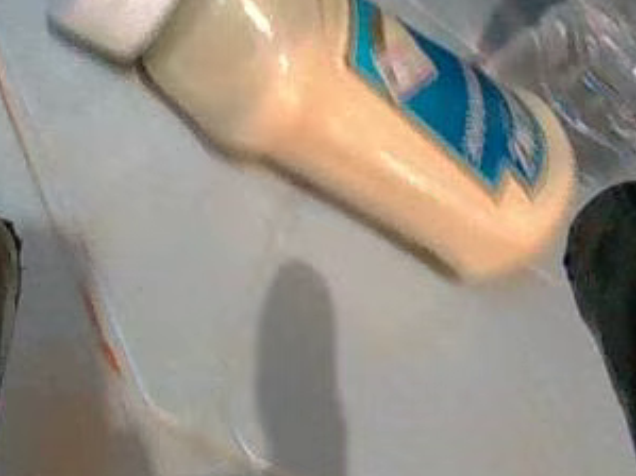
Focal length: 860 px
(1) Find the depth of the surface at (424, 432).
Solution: 21.0 cm.
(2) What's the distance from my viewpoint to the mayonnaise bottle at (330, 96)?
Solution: 18.6 cm.
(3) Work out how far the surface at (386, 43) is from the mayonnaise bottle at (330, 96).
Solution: 2.3 cm.
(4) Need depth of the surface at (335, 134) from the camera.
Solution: 18.8 cm.
